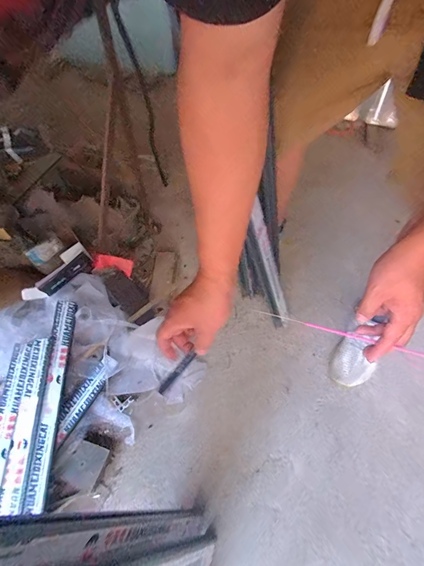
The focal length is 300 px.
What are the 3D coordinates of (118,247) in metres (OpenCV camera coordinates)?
(-0.339, -0.130, 1.098)

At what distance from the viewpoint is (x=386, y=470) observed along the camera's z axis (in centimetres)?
72.4

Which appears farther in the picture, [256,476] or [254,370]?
[254,370]

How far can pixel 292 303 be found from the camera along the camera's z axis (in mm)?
1004

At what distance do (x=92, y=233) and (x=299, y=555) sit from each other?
1085 millimetres

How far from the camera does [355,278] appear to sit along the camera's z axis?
3.387 ft

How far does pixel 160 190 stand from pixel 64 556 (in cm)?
109.6

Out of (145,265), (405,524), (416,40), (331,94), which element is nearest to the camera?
(416,40)

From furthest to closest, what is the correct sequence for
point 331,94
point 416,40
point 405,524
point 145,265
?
point 145,265, point 405,524, point 331,94, point 416,40

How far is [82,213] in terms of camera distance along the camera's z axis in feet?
3.690

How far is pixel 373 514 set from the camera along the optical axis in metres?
0.687

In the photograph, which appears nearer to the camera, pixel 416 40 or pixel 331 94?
pixel 416 40

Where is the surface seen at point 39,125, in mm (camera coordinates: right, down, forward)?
(-523, -476, 912)

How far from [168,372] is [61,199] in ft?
2.549

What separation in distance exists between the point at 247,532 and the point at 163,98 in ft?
4.427

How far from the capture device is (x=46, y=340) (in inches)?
30.51

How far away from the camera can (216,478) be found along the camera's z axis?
74.8 centimetres

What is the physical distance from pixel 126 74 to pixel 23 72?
0.930 feet

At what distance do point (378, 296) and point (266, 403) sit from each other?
51.1cm

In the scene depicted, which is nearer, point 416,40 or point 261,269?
point 416,40

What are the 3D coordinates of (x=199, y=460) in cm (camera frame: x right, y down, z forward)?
(-3.1, 45.3, 77.0)

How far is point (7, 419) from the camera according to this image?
71.2 cm

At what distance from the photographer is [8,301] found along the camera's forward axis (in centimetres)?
103.2
